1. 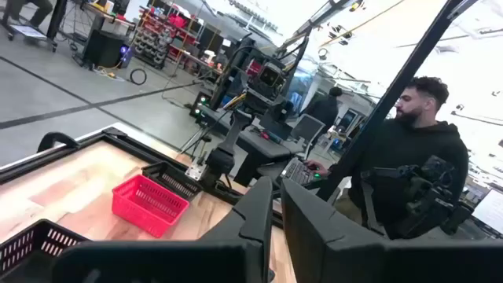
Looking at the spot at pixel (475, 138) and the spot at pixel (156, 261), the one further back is the spot at pixel (475, 138).
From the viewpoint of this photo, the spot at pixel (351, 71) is 3.5 m away.
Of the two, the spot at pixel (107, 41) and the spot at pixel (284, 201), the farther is the spot at pixel (107, 41).
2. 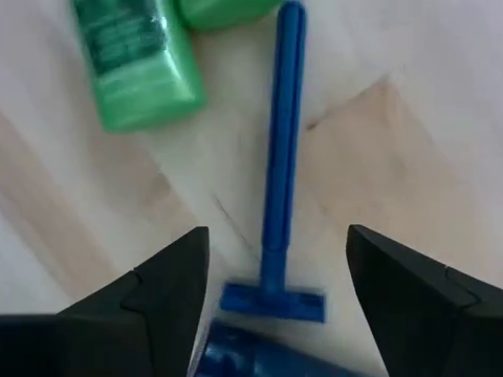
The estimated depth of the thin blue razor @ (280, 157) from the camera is 0.1 m.
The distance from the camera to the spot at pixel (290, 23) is 0.1 m.
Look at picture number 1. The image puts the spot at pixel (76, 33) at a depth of 2.7 m.
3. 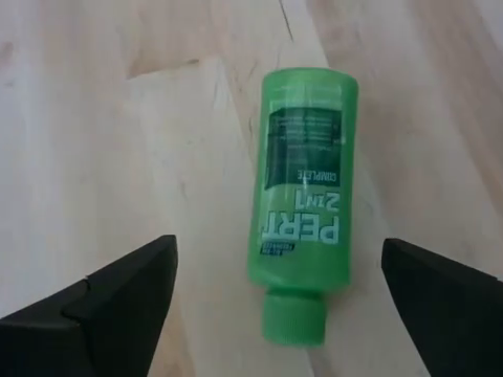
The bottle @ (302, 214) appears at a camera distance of 0.1 m.
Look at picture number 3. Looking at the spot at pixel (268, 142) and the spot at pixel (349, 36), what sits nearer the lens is the spot at pixel (268, 142).
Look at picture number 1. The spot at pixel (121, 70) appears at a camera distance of 2.9 m.
